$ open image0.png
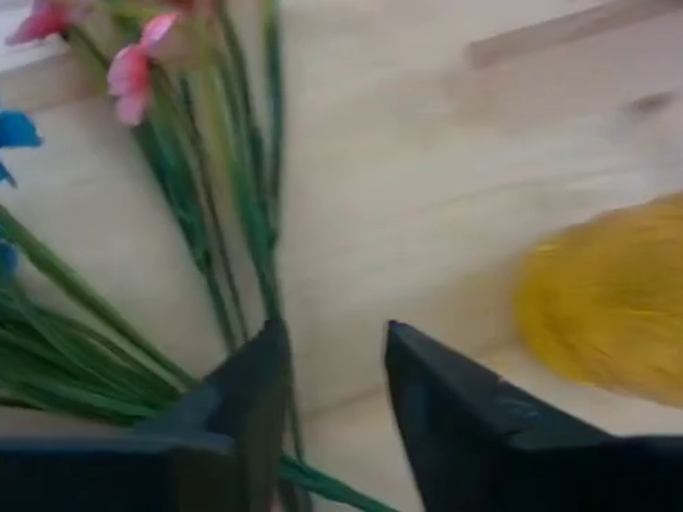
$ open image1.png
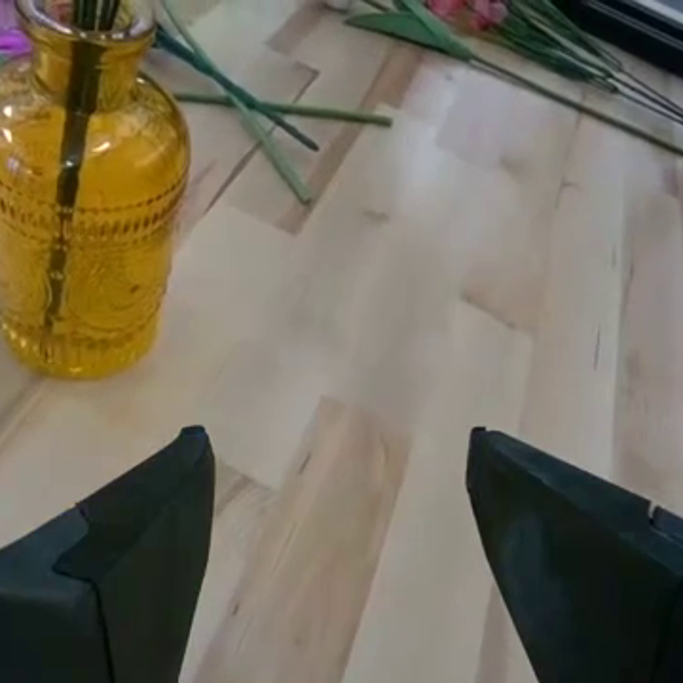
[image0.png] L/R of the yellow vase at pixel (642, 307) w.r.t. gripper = right
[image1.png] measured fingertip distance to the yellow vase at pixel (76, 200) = 112 mm
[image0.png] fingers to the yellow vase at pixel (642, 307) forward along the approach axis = 14 mm
